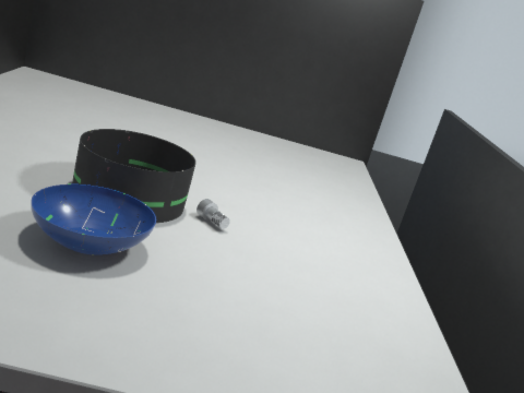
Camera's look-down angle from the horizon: 19°
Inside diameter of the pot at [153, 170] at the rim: 7.0in
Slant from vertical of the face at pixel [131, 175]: 0°
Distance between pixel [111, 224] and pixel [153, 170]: 8.7in
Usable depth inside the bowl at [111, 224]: 1.8in
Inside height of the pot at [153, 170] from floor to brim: 3.1in
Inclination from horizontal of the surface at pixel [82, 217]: 35°
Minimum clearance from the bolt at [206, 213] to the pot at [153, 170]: 0.8in
